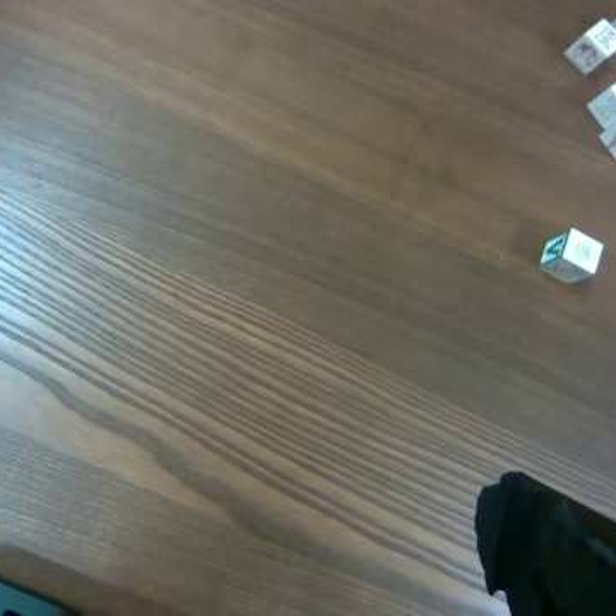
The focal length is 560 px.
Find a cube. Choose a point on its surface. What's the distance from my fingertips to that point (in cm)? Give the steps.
Where the fingertips would meet: at (221, 505), depth ~ 9.5 cm
Cube: at (574, 248), depth ~ 43.8 cm
Ahead = object depth - fingertip depth = 43.8 - 9.5 = 34.3 cm
Right of the fingertips ~ 27.6 cm
Down from the fingertips ~ -8.1 cm
Straight-line distance = sqrt(ahead**2 + right**2 + down**2) = sqrt(34.3**2 + 27.6**2 + (-8.1)**2) = 44.8 cm
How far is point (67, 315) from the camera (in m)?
0.397
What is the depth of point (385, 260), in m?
0.446
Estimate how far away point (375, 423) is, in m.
0.411
